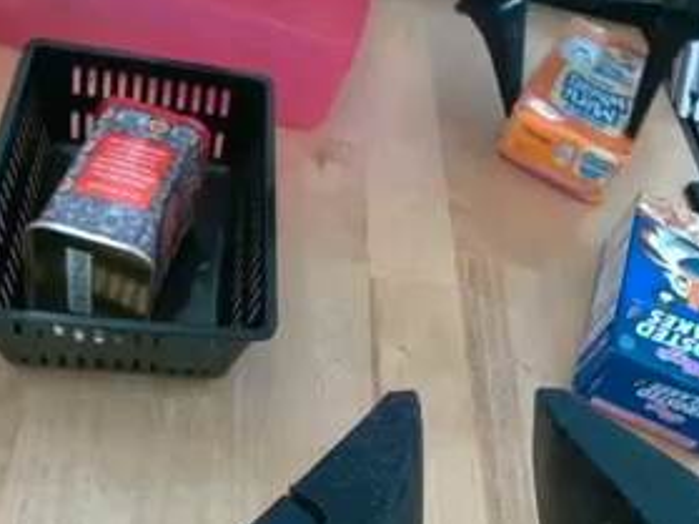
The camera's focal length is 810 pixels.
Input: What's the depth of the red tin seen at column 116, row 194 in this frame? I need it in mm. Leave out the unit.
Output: 306
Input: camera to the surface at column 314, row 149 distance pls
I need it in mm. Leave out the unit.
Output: 449
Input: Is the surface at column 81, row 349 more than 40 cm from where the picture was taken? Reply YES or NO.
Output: NO
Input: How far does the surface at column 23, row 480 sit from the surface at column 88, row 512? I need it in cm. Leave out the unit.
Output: 2.6
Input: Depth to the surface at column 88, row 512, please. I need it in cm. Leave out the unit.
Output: 29.5
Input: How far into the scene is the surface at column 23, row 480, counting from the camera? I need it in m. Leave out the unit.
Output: 0.297
